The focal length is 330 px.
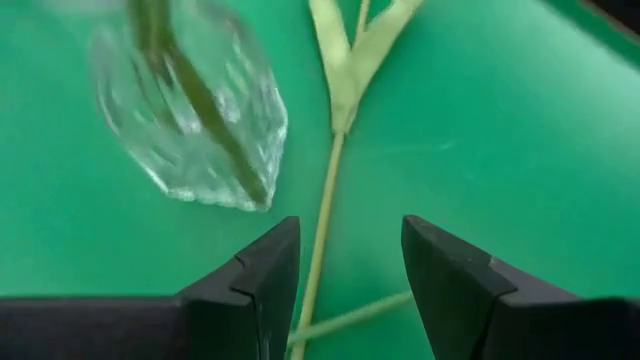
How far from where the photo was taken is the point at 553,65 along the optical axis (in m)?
0.187

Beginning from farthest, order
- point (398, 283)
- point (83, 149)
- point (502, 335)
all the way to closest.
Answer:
point (83, 149) → point (398, 283) → point (502, 335)

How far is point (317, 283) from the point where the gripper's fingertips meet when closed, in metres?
0.047

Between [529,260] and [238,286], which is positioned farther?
[529,260]

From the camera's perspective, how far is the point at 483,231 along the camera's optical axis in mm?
153

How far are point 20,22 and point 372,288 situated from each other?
0.261 metres

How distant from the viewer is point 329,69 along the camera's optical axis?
179 millimetres

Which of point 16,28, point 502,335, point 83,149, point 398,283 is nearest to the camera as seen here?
point 502,335

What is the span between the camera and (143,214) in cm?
15.7

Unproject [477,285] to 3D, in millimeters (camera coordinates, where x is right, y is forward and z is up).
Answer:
(31, 64, -21)

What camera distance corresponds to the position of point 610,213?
15.6 cm

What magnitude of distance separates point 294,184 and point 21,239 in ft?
0.434

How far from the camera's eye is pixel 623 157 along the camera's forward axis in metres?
0.166

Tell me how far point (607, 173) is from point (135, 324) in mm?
211

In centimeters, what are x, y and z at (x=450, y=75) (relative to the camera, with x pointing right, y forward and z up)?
(7.6, 18.6, 5.9)

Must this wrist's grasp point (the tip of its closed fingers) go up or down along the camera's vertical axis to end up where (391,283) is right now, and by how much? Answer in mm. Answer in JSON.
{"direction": "down", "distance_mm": 29}

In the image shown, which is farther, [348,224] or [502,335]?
[348,224]

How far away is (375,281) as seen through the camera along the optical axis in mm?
145

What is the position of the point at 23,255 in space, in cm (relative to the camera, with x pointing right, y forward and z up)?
(-13.8, 15.1, -3.6)

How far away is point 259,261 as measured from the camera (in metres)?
0.072

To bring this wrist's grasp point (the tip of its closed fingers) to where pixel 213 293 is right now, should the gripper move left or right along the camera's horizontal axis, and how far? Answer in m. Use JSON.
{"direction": "left", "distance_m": 0.030}

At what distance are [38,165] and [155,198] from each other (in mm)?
67

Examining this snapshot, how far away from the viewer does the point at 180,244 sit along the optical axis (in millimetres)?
152

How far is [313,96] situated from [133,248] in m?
0.119

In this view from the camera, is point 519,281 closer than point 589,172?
Yes

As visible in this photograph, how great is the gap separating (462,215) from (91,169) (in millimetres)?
188

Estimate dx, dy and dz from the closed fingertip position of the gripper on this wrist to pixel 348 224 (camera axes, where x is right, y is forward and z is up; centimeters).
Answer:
(0.4, 4.6, -0.4)
